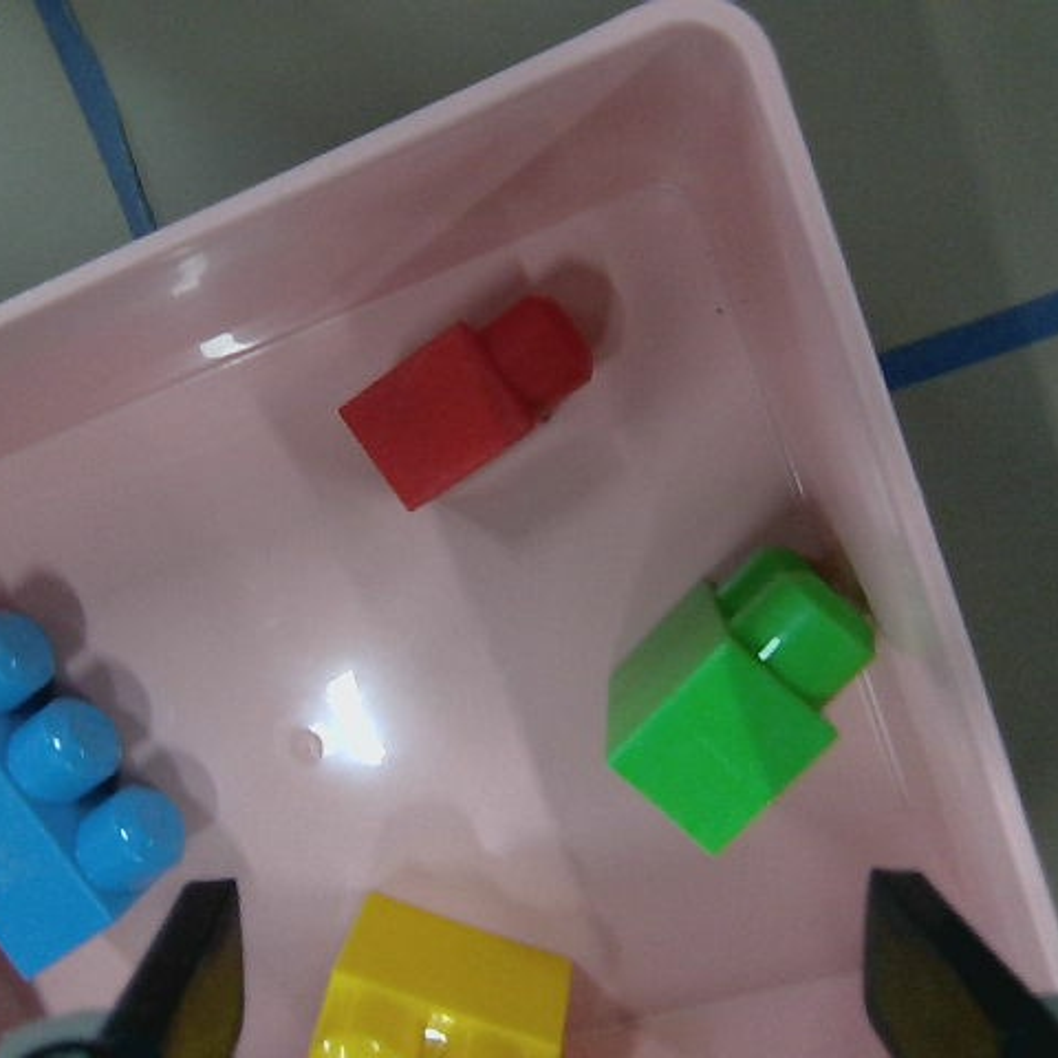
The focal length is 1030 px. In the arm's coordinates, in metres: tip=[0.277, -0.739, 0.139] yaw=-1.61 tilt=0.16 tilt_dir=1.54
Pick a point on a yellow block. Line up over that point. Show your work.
Yellow block: pixel (426, 986)
Spot straight below the gripper: (589, 679)
Error right in the image ≈ -0.043 m
Error up in the image ≈ -0.079 m
Image right, in the arm's axes = (cos(yaw), sin(yaw)) = (cos(-1.61), sin(-1.61)) = (-0.039, -0.999)
Image up, in the arm's axes = (-sin(yaw), cos(yaw)) = (0.999, -0.039)
Move = error right * image right + error up * image up = -0.043 * (-0.039, -0.999) + (-0.079) * (0.999, -0.039) = (-0.077, 0.046) m
Goal = tip + move = (0.277, -0.739) + (-0.077, 0.046) = (0.200, -0.693) m
Distance to move = sqrt((-0.077)^2 + 0.046^2) = 0.090 m
Lined up to begin with (within 0.02 m)? 0.090 >= 0.02, so no
